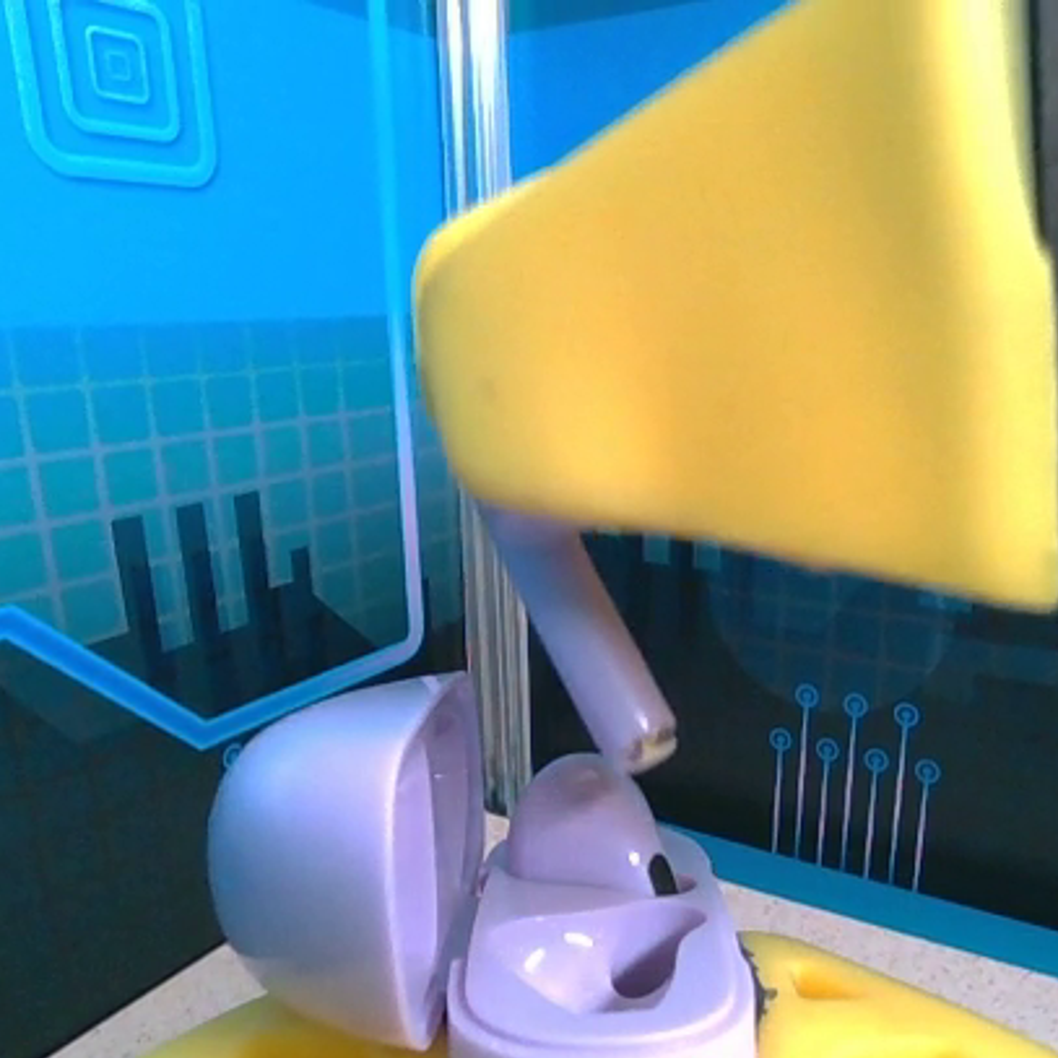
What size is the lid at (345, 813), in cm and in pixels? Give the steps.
Actual size ≈ 2.1 cm
Opposite edges: (345, 695), (345, 1028)
Size in pixels = 1028 - 695 = 333 px
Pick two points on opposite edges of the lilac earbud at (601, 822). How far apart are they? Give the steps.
Actual size ≈ 1.1 cm
Opposite edges: (517, 811), (656, 830)
Size in pixels = √((656 - 517)² + (830 - 811)²) = 140 px
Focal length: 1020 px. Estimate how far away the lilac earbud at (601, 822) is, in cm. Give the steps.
Depth = focal length · actual size / size in pixels = 1020 · 1.1 / 140 = 8.0 cm
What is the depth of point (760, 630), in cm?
75.2
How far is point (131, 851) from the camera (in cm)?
61.1
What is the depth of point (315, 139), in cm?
65.1
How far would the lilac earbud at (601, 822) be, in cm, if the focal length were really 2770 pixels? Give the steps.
Depth = focal length · actual size / size in pixels = 2770 · 1.1 / 140 = 21.8 cm
